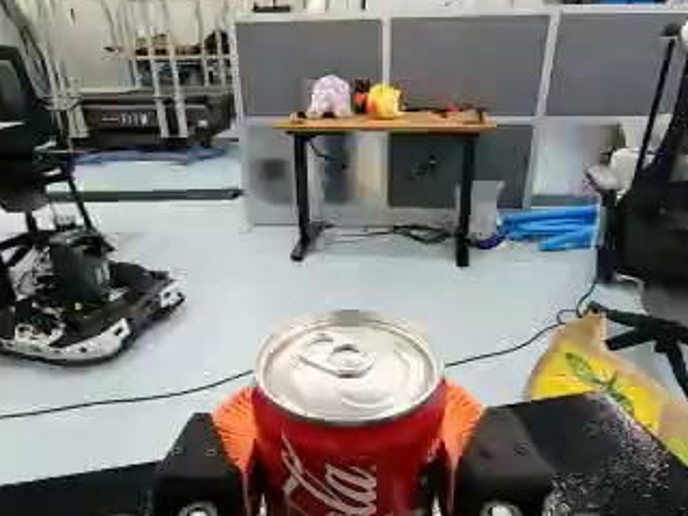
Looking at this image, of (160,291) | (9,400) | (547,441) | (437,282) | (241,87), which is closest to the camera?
(547,441)

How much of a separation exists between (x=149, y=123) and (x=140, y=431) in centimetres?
438.7

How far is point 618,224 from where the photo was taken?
1.673 m

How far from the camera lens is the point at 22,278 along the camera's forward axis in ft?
7.502

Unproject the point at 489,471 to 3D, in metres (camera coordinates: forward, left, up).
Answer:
(0.130, -0.038, -0.057)

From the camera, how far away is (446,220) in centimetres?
309.0

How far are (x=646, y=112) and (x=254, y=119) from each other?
217.3 cm

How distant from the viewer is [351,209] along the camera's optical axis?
318.6 cm

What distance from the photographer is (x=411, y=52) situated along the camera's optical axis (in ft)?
9.079

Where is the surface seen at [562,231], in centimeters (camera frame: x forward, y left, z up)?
(280.0, -118.6, 13.5)

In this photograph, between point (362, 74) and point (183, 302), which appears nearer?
point (183, 302)

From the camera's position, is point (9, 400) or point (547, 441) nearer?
point (547, 441)

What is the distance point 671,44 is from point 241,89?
2036 millimetres

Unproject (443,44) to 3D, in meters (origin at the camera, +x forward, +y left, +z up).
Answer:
(2.743, -0.516, 1.083)

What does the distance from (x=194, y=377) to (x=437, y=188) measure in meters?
1.848

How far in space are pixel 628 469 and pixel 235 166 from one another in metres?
4.767

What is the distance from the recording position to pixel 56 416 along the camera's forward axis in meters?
1.567

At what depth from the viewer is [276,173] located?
3.196 metres

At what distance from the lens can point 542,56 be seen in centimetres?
277.1

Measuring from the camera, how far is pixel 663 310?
1.719 metres

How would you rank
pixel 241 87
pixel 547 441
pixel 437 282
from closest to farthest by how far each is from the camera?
pixel 547 441 → pixel 437 282 → pixel 241 87

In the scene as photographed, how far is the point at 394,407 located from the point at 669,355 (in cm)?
189.2
